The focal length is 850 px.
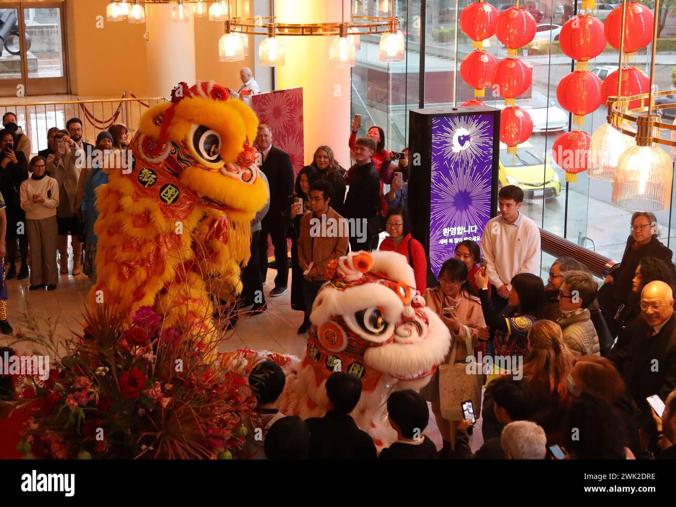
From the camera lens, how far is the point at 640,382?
14.1 ft

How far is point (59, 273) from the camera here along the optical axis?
874 cm

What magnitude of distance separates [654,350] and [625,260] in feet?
4.24

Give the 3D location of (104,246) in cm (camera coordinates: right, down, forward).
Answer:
(-144, -5, 525)

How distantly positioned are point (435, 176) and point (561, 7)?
3109mm

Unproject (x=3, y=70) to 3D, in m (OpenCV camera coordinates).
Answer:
(-7.51, -4.13, 19.13)

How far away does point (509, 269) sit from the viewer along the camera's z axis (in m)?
6.11

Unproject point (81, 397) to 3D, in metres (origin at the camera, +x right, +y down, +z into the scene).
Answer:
(-0.84, 0.47, 2.79)

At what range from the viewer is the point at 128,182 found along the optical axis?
5161 millimetres

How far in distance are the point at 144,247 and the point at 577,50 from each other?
322 centimetres

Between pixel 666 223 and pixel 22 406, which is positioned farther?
pixel 666 223

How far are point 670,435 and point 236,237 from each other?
295 cm

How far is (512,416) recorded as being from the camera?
143 inches

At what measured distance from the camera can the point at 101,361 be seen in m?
2.99

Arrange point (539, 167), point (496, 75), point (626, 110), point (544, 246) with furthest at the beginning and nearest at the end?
point (539, 167) → point (544, 246) → point (496, 75) → point (626, 110)

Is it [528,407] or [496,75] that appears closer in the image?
[528,407]

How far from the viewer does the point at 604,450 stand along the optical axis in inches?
121

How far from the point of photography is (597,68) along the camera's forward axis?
331 inches

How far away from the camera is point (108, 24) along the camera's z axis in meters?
19.1

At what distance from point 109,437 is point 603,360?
217cm

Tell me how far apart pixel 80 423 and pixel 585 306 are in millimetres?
2753

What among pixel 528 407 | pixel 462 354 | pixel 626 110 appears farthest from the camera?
pixel 462 354
